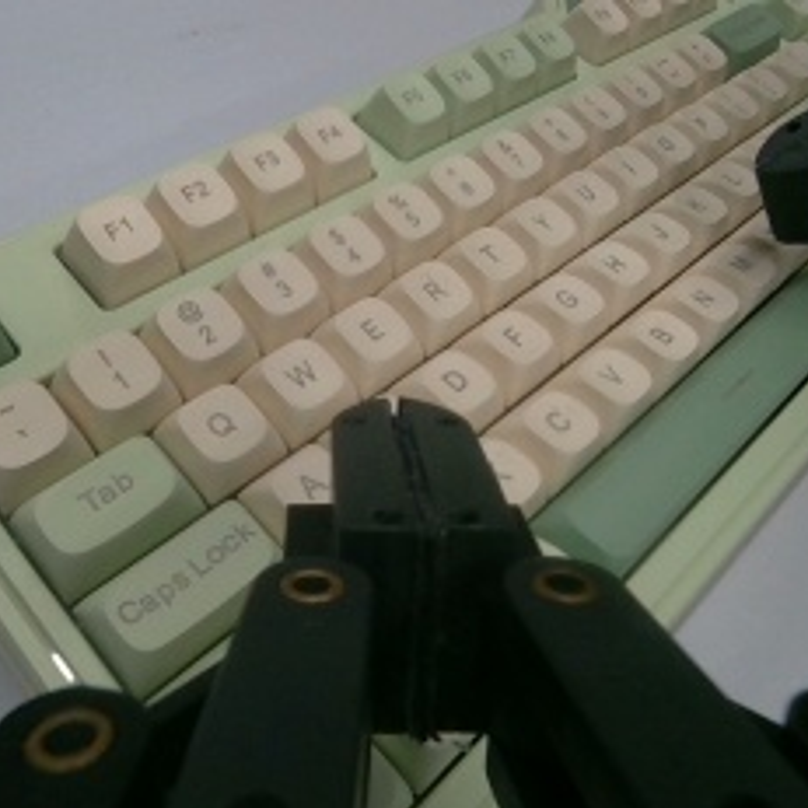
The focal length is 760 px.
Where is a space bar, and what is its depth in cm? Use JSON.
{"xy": [627, 498], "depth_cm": 14.1}
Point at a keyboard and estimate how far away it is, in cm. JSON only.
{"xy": [477, 243], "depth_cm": 17.1}
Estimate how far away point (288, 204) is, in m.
0.17
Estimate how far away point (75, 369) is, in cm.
13.3
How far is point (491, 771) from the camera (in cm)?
7.8
